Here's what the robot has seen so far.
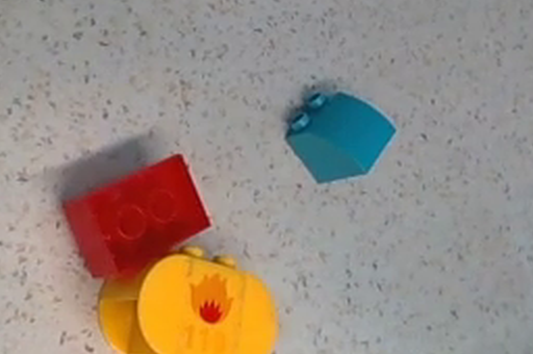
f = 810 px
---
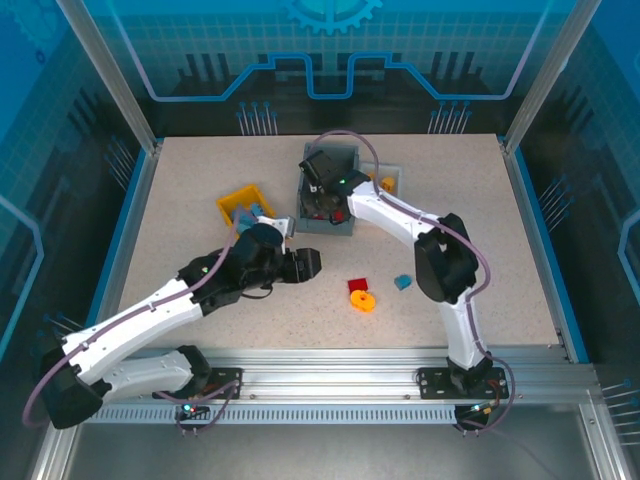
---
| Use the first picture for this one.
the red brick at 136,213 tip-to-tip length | 51 mm |
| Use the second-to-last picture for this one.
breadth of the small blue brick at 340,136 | 44 mm |
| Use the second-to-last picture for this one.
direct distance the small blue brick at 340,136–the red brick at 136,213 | 112 mm |
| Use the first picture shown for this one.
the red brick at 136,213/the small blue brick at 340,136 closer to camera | The red brick |
